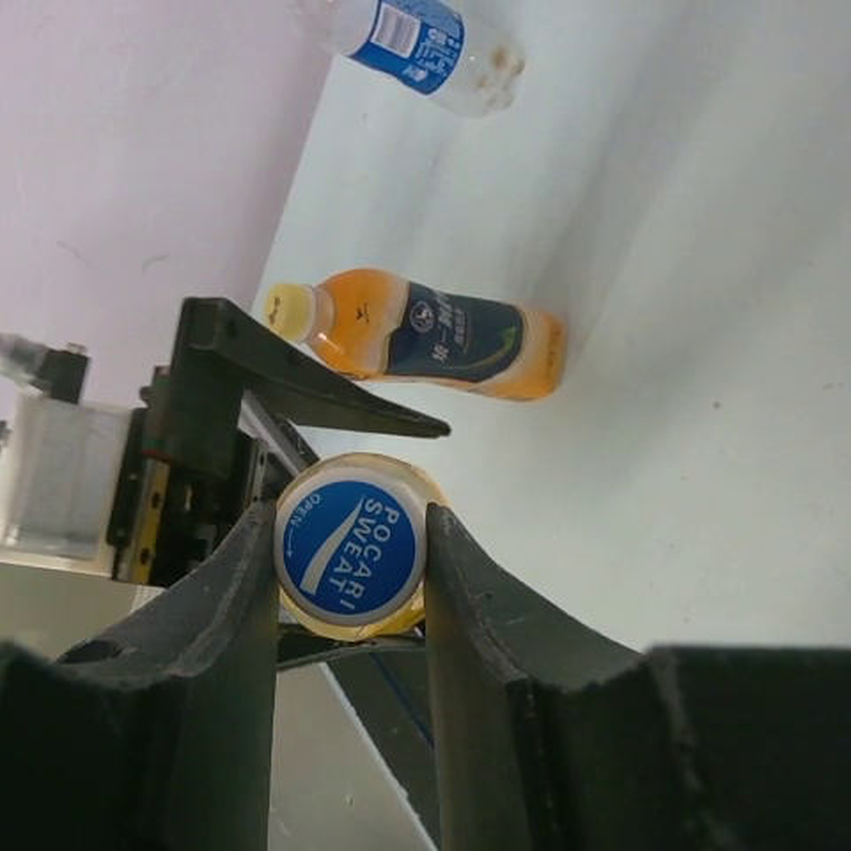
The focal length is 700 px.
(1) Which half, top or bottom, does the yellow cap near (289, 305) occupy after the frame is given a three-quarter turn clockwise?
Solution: bottom
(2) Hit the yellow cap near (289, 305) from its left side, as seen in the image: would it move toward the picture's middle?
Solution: yes
